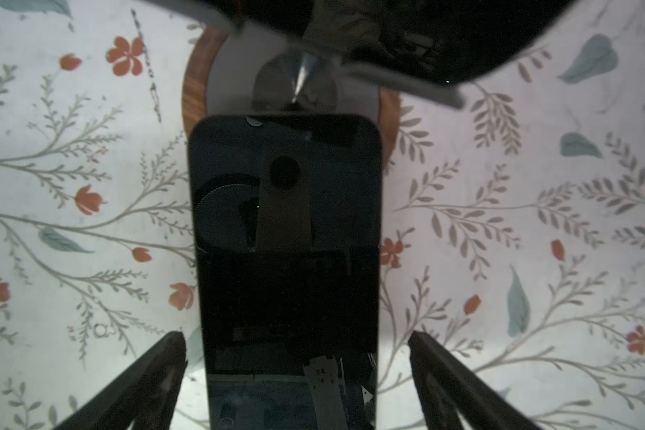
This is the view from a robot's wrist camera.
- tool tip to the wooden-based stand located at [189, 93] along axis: 0.048 metres.
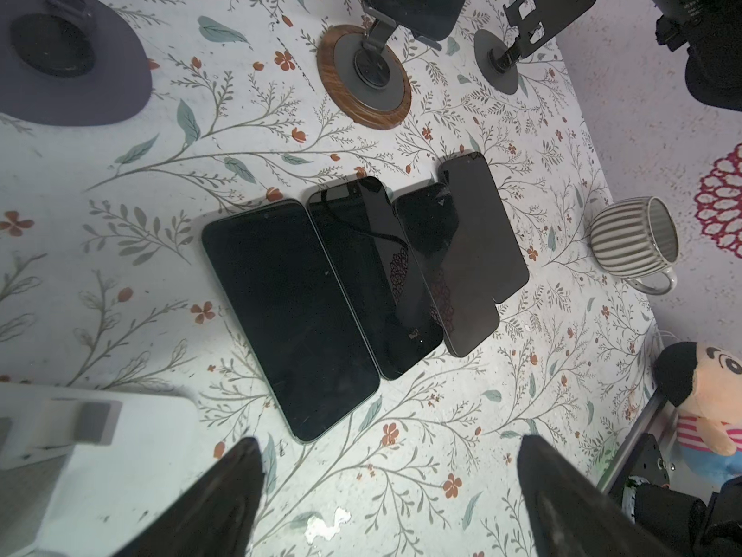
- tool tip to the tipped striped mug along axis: 0.301 metres.
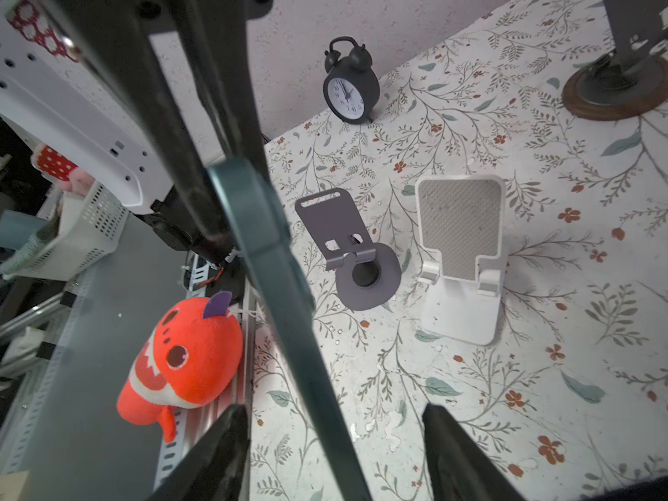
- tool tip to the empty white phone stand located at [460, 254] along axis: 0.162 metres.
